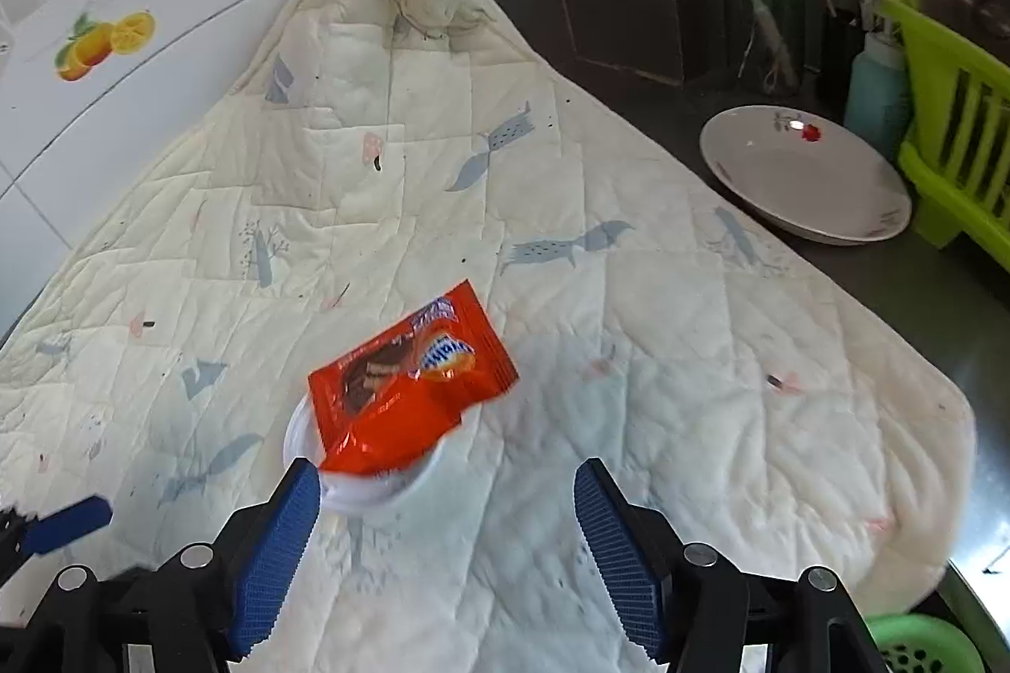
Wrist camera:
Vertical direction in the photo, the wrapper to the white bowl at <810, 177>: up.
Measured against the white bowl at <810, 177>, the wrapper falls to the left in the image.
